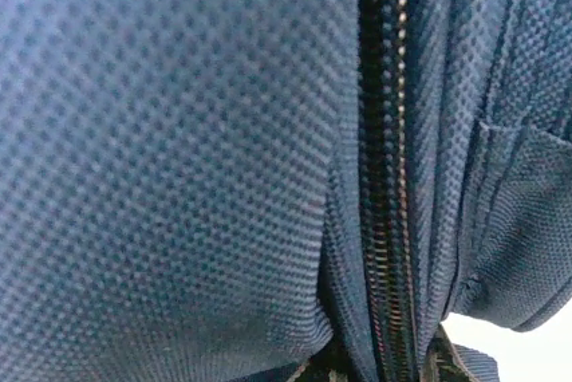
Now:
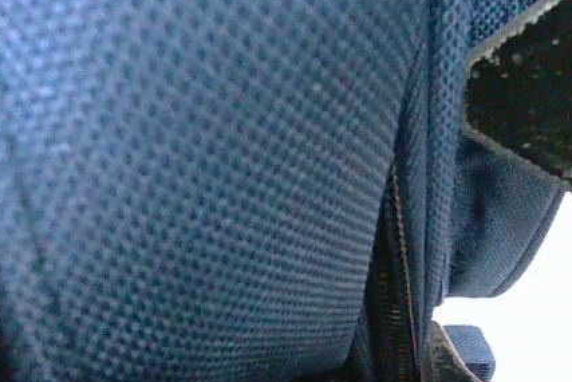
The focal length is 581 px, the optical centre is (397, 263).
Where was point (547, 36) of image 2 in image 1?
moved
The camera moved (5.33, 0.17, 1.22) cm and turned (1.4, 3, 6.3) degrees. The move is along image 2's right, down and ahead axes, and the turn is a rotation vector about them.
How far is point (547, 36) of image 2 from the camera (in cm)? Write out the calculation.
In image 1: it moved, so can't triangulate
Depth ~ 7.2 cm
